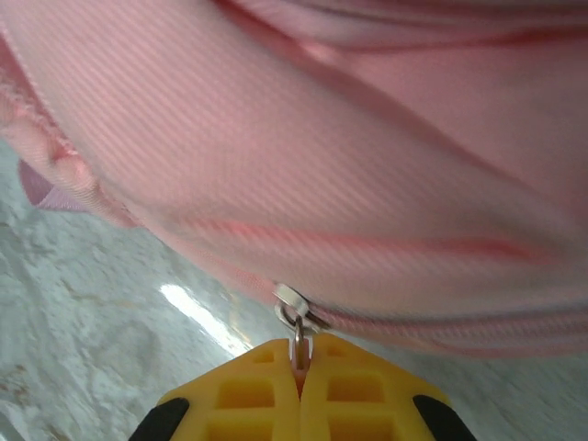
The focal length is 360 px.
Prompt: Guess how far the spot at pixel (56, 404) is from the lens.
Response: roughly 17.7 cm

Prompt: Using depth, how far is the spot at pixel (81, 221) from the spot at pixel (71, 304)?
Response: roughly 4.3 cm

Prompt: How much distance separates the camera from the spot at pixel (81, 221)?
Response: roughly 18.7 cm

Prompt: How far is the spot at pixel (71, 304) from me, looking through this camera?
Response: roughly 18.2 cm

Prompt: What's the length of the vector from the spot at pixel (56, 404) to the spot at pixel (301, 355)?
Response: roughly 16.6 cm

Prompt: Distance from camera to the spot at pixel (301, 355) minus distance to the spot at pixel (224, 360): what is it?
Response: roughly -7.8 cm

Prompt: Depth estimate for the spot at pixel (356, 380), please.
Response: roughly 7.1 cm

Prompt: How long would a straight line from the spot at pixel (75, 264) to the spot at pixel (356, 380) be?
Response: roughly 17.0 cm

